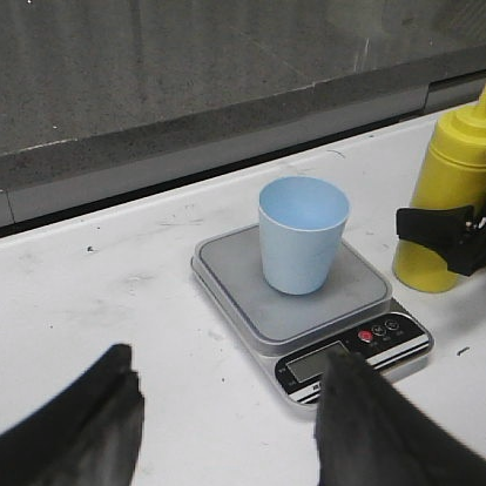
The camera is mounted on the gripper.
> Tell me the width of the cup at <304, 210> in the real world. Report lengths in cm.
6.6 cm
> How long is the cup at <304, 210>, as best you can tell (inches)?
3.9 in
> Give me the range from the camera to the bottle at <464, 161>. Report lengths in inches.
18.2 in
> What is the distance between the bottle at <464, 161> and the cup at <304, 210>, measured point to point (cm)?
13.5 cm
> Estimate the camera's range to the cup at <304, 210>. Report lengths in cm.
50.7 cm
